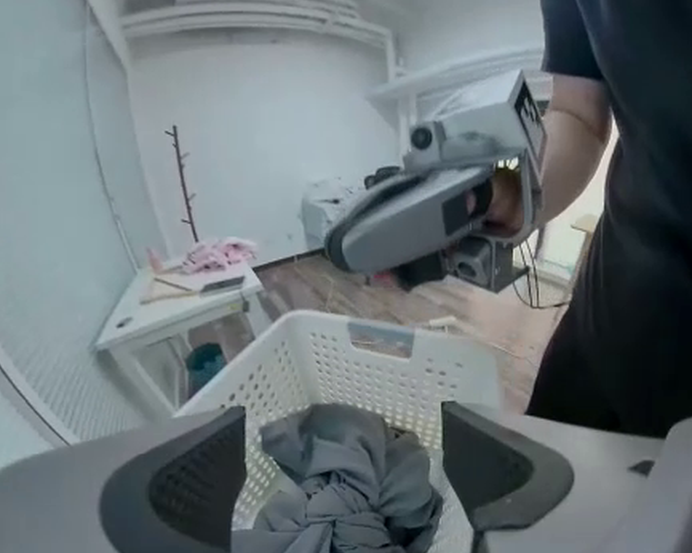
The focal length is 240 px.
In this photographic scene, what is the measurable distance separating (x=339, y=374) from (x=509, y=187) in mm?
284

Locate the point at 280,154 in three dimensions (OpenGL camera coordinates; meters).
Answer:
(-0.754, 1.425, -2.606)

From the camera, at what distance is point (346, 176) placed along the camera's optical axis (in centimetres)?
322.0

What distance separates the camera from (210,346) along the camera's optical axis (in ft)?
4.229

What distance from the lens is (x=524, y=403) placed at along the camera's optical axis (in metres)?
1.077

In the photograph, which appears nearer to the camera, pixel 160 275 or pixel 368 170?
pixel 160 275

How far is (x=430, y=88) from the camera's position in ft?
8.229

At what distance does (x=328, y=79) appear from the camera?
2.557 metres

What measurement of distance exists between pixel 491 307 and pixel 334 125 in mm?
2784

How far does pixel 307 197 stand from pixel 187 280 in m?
2.328

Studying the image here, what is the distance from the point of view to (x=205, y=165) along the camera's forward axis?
85.22 inches

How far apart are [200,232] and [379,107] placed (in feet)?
9.561

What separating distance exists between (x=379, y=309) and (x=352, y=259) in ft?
6.524

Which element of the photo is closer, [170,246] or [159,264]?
[159,264]

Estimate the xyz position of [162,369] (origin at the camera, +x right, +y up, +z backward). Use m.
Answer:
(-1.092, -0.542, -1.166)

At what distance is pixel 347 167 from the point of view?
3.179 metres

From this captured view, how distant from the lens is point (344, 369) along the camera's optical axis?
0.303 m

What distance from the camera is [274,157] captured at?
2579 mm

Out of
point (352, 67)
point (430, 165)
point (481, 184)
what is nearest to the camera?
point (481, 184)

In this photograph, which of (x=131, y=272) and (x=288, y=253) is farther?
(x=288, y=253)

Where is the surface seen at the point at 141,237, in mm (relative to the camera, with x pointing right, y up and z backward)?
(-1425, 292, -1388)

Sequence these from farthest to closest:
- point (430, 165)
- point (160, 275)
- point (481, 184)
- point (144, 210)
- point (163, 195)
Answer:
point (163, 195) > point (144, 210) > point (160, 275) > point (430, 165) > point (481, 184)

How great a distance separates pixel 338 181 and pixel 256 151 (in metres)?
1.105
